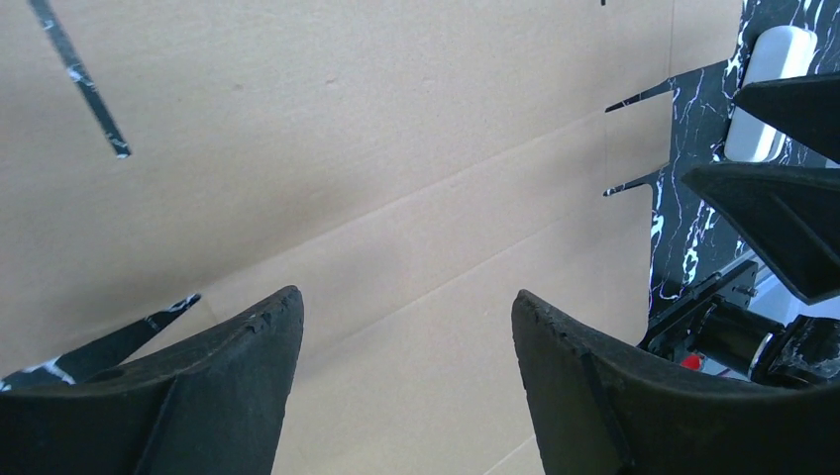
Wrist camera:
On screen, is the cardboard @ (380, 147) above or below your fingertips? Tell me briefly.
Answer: In the picture, the cardboard @ (380, 147) is above the fingertips.
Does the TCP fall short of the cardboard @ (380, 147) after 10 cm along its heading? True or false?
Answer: False.
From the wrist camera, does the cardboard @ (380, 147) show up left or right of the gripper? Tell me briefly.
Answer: From what I can see, left.
